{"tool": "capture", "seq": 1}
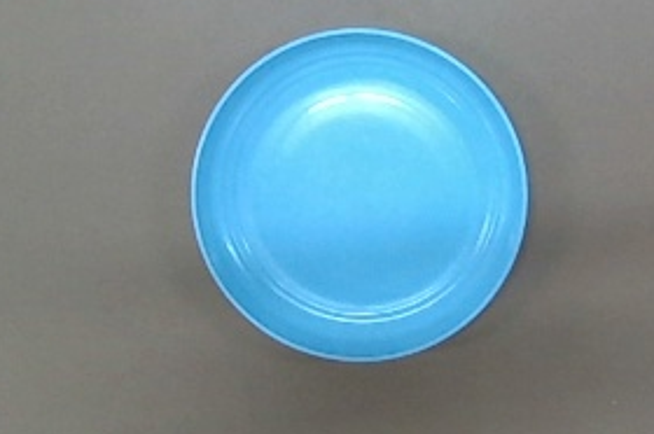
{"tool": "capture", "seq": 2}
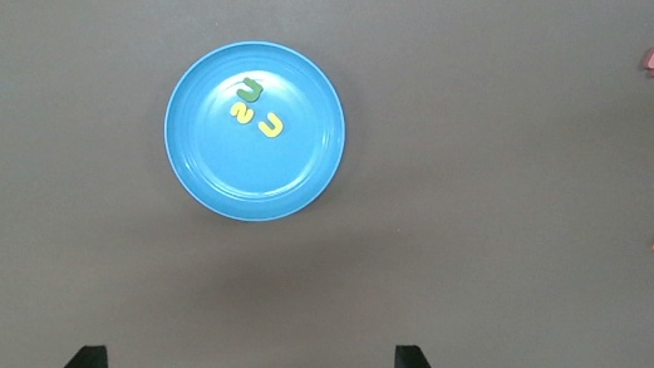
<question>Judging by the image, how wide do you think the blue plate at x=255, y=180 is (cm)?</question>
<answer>~19.7 centimetres</answer>
